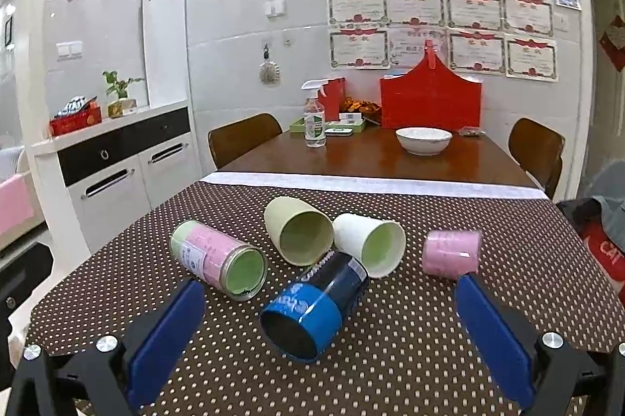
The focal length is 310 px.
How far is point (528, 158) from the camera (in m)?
0.97
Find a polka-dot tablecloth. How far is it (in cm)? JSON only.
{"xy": [379, 382], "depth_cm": 23.9}
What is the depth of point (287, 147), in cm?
101.7
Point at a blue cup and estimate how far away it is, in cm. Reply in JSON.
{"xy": [314, 307], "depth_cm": 25.7}
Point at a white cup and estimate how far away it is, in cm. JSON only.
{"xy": [369, 243], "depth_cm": 39.6}
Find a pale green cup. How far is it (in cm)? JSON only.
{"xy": [298, 229], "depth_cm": 42.8}
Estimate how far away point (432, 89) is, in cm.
113.3
